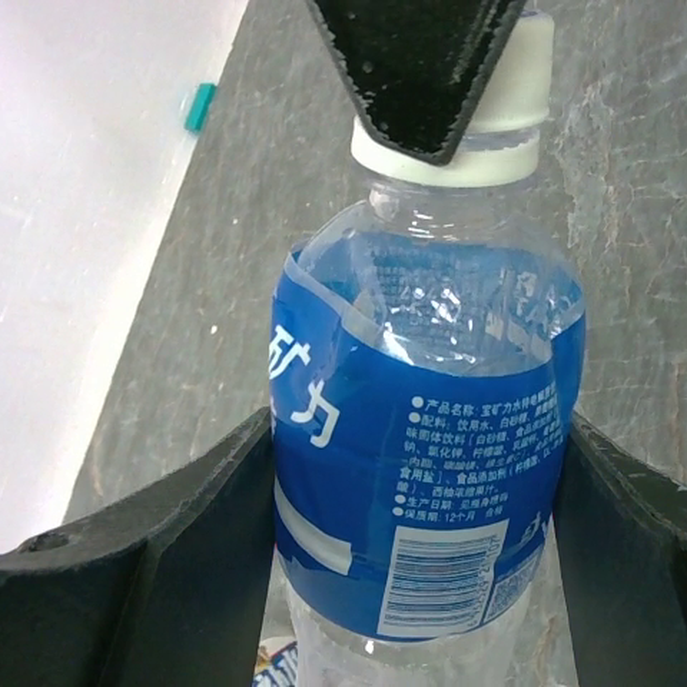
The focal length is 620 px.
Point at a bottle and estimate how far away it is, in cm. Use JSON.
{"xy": [428, 328], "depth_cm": 9.8}
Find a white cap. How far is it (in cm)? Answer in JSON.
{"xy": [513, 108], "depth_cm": 9.1}
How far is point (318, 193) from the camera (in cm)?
47.6
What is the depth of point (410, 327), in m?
0.098
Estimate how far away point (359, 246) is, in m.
0.104
